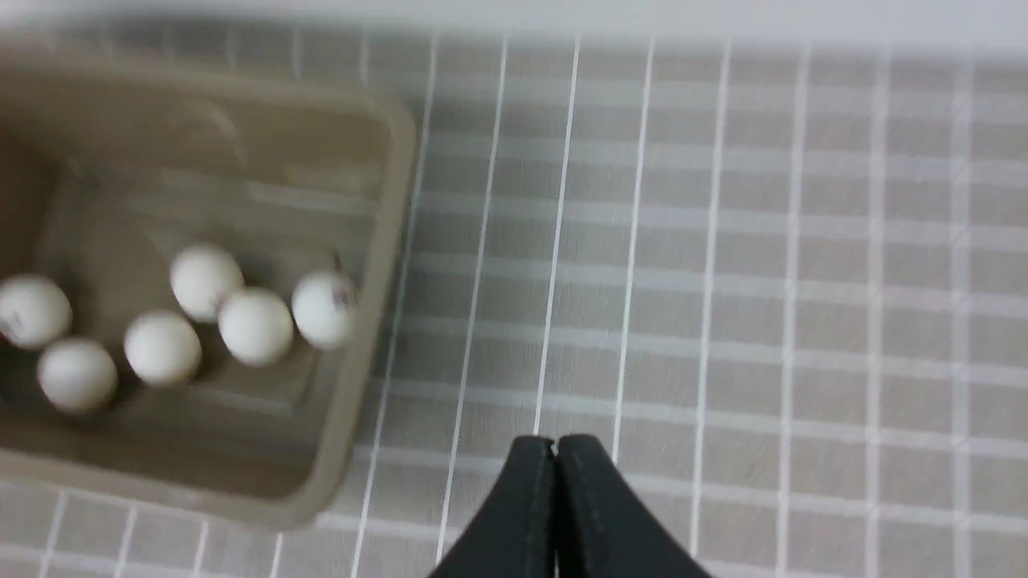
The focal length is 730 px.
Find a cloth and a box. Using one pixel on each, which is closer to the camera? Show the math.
Cloth: at (722, 281), depth: about 46.1 cm
Box: at (386, 242), depth: about 38.4 cm
Comparison: 38.4 < 46.1
Answer: box
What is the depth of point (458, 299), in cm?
47.4
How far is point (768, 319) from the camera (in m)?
0.45
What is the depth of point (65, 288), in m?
0.49
